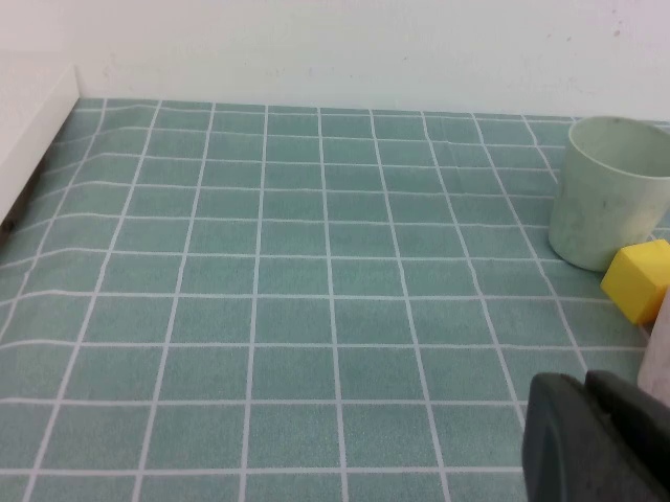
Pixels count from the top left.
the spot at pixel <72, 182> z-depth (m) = 0.524
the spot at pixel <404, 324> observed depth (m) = 0.412
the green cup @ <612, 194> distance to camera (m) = 0.419
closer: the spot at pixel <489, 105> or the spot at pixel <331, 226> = spot at pixel <331, 226>
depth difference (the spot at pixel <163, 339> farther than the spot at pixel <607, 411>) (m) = 0.293
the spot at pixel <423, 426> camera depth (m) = 0.349
